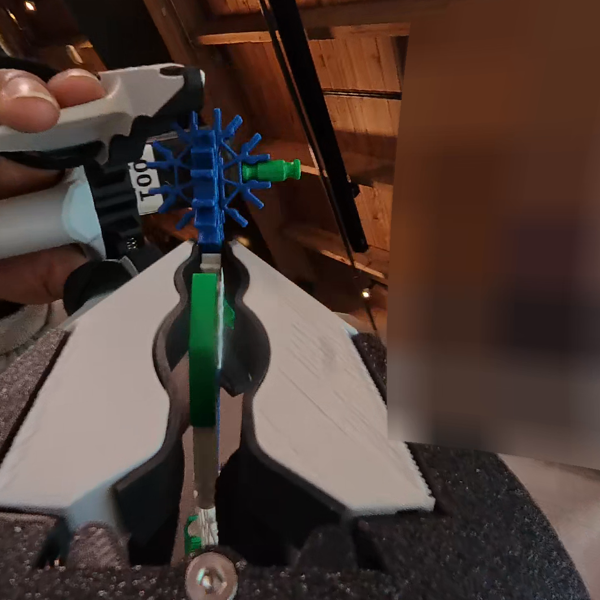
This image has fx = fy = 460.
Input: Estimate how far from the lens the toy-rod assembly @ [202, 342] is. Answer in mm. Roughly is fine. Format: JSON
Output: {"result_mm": 111}
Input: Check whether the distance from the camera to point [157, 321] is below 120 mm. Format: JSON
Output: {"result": true}
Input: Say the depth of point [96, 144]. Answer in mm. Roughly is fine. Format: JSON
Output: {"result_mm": 163}
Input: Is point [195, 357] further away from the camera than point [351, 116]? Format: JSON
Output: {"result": false}
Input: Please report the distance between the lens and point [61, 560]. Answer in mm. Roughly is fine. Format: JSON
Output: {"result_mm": 56}
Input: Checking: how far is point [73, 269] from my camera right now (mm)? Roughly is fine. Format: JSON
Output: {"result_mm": 203}
